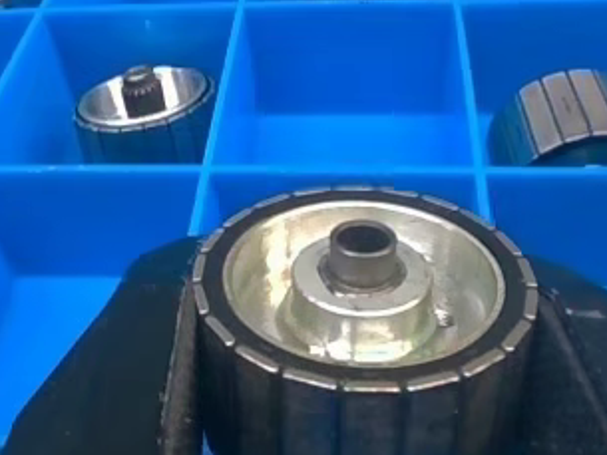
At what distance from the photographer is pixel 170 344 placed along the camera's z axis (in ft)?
0.233

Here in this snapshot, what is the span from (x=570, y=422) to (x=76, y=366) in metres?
0.043

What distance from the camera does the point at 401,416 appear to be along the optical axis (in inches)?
2.78

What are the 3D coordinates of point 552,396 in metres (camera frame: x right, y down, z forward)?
(0.023, 0.015, 0.074)

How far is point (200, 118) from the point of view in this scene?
18.0 centimetres

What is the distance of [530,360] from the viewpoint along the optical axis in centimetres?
7.8

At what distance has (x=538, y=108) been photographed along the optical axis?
0.537 feet

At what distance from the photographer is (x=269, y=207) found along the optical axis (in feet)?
0.303

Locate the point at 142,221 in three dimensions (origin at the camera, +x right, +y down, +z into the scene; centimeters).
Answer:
(-3.3, -0.1, 16.2)

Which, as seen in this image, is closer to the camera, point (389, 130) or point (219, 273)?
point (219, 273)

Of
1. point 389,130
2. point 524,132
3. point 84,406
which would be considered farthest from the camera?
point 389,130

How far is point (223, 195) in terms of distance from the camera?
0.508 feet

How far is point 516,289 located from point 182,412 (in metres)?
0.035

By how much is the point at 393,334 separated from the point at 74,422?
1.18 inches

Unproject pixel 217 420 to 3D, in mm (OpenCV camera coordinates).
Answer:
(-8, 19, 79)

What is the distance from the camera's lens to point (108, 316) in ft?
0.246

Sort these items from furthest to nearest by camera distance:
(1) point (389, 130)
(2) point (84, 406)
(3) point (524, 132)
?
(1) point (389, 130)
(3) point (524, 132)
(2) point (84, 406)

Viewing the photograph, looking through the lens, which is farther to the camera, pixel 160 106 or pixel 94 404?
pixel 160 106

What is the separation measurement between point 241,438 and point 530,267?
35 millimetres

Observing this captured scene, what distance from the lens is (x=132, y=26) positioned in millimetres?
192

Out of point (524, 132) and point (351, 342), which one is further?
point (524, 132)

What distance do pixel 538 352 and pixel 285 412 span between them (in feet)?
0.082

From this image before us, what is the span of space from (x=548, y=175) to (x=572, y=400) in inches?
3.26
